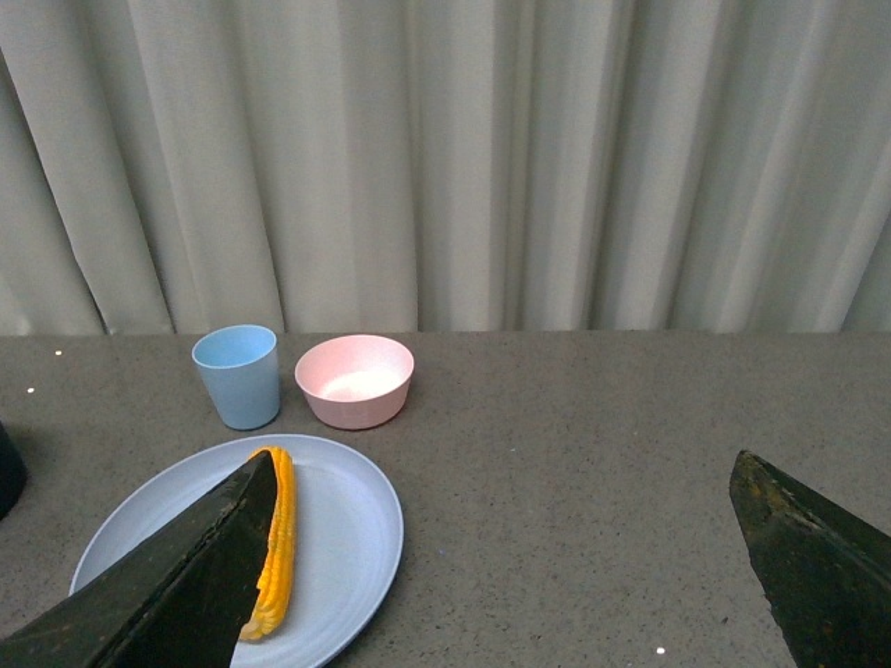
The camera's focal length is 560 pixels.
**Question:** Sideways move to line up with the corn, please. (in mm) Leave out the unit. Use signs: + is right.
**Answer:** -119

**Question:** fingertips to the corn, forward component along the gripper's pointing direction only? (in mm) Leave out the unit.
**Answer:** 157

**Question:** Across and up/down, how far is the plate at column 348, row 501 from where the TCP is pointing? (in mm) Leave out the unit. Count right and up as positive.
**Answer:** [-87, -266]

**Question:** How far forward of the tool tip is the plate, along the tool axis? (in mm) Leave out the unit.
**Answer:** 245

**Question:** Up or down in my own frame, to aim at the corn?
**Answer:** down

